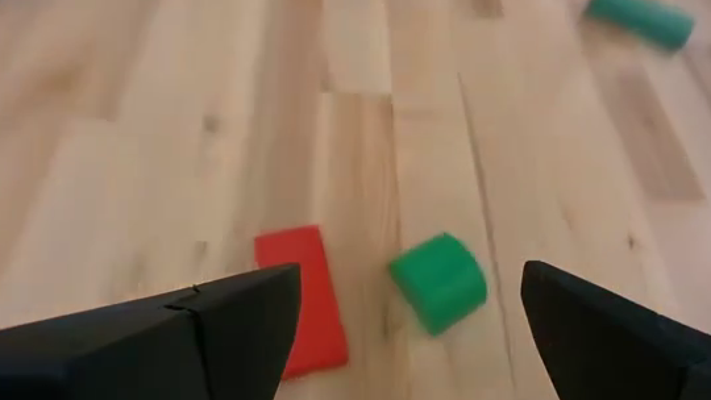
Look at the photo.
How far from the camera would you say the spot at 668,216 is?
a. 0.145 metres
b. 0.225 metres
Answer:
b.
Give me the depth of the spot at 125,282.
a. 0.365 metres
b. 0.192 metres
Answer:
b.
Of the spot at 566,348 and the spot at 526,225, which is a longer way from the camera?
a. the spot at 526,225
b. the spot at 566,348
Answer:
a.
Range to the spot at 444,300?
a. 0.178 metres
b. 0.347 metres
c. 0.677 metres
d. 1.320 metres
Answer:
a.
